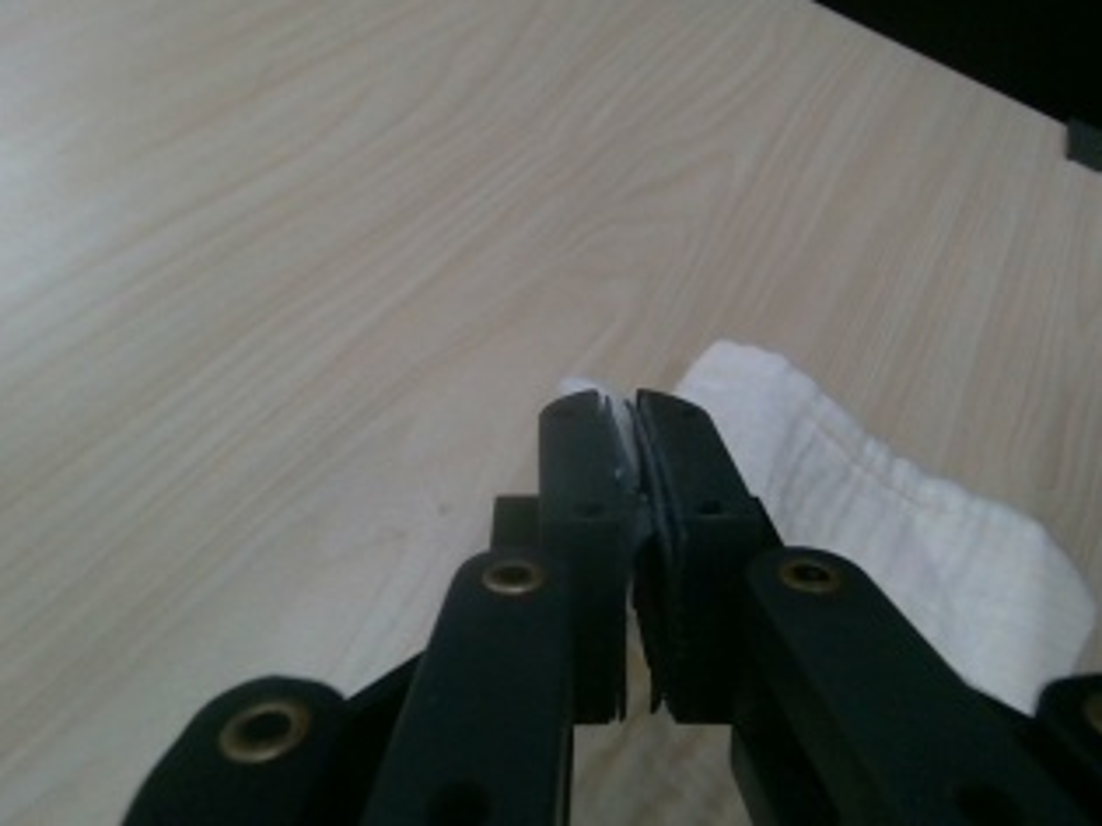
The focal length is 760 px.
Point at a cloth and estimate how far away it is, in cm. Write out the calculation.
Position in the image: (970, 568)
Edges: (693, 365), (1076, 659)
Apparent size = sqrt((1076 - 693)^2 + (659 - 365)^2) = 483 px
True size ≈ 14.6 cm
Depth = focal length * true size / apparent size = 760 * 14.6 / 483 = 23.0 cm
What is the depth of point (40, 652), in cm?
17.4
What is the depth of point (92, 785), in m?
0.16
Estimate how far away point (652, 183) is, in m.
0.32
